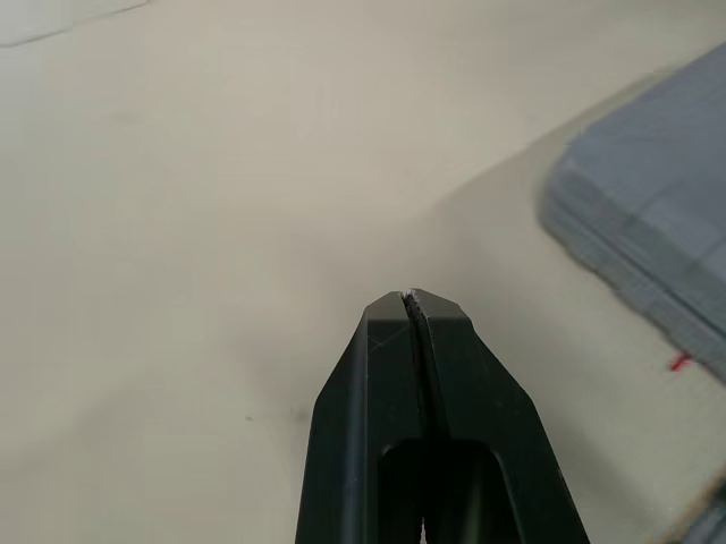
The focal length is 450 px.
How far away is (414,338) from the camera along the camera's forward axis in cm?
7.3

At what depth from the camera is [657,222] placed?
168mm

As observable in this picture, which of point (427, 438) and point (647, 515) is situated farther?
point (647, 515)

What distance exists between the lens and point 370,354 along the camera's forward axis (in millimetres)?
68

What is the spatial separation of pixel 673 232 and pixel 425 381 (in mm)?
149

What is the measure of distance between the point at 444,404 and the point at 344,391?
0.048ft

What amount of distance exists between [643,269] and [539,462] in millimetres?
150

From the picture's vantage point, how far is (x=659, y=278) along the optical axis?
172 mm

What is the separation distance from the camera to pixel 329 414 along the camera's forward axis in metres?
0.063

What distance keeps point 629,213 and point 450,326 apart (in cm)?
13.5

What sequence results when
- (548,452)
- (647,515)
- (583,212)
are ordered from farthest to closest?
1. (583,212)
2. (647,515)
3. (548,452)

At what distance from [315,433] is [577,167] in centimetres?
16.8

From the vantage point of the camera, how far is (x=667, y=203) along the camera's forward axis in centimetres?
17.3

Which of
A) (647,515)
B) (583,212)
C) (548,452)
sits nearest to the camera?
(548,452)

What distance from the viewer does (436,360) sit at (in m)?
0.067

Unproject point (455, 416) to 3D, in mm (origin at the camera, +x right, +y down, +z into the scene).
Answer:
(12, 19, 60)

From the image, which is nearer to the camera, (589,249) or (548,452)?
(548,452)

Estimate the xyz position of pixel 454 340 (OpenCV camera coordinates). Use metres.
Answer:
(0.014, 0.011, 0.071)

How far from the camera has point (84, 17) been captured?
0.290m

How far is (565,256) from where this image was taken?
0.196 meters

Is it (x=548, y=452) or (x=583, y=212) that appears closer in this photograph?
(x=548, y=452)

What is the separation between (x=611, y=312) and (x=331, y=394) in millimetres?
160

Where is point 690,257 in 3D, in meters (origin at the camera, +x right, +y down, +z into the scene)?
(0.120, -0.006, 0.162)
